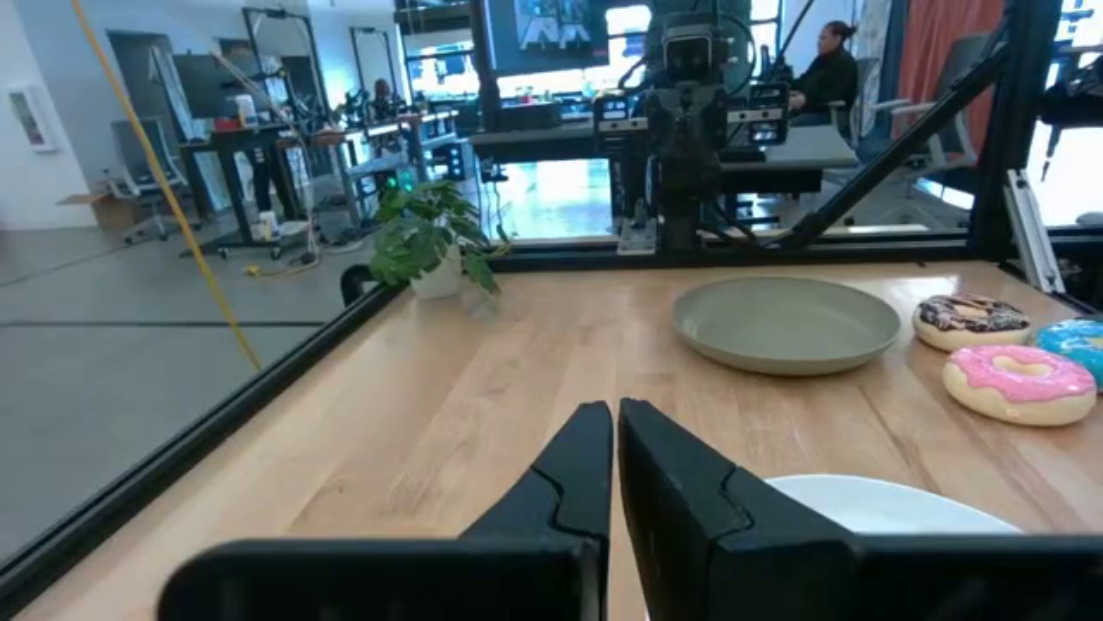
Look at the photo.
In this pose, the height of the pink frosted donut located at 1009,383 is 3.2 centimetres.
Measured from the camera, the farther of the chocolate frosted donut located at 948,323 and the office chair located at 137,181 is the office chair.
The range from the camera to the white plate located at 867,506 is 30.4 centimetres.
